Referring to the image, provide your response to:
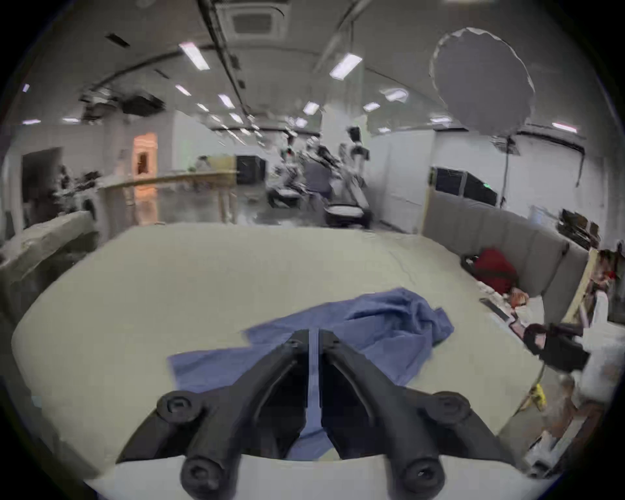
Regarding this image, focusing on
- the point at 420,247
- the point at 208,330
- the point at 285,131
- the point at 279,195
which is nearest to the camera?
the point at 208,330

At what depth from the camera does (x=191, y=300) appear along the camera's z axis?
0.394 meters

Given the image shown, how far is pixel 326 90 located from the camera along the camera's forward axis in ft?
16.777

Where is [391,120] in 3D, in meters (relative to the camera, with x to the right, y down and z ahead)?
(3.655, -6.036, 6.691)

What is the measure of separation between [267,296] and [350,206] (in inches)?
97.64

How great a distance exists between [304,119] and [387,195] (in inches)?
233.31

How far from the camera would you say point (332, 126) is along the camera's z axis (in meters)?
5.055

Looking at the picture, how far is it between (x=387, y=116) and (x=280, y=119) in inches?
189.10

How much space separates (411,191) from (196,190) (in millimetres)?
6752

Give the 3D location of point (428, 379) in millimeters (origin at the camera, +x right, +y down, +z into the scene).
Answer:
(217, 242, 247)

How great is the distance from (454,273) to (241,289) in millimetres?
877

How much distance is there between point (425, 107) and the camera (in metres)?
5.336

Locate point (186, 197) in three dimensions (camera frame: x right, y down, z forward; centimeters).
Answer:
(-411.7, -173.6, 499.2)

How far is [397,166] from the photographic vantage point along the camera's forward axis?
286.9 centimetres

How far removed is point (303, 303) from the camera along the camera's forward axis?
0.452 m

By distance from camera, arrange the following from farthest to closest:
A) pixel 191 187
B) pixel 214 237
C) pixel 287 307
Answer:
pixel 191 187
pixel 214 237
pixel 287 307

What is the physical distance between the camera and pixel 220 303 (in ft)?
1.330

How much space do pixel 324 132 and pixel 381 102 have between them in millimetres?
3784

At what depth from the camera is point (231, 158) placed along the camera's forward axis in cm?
635.9

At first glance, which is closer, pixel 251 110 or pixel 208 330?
pixel 208 330

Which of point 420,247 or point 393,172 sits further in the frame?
point 393,172

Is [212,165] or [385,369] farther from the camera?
[212,165]

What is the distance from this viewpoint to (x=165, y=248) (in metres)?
0.636
